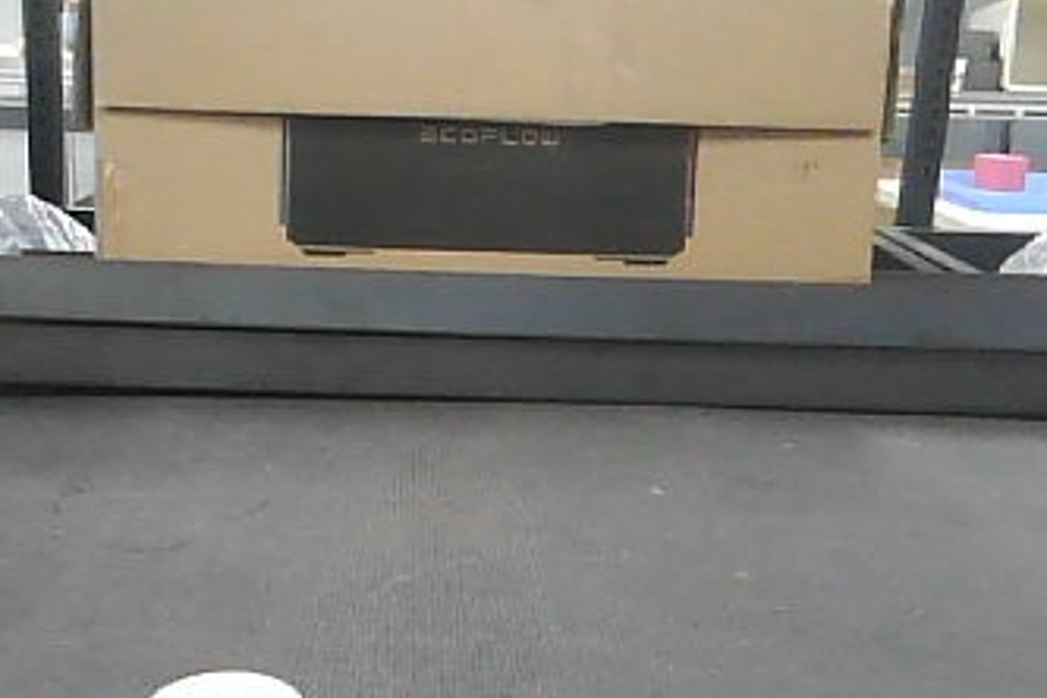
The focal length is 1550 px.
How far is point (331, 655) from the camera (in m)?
0.56
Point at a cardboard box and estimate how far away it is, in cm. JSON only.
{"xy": [492, 7], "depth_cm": 85.0}
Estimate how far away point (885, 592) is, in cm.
62.9
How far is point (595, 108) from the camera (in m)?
0.86
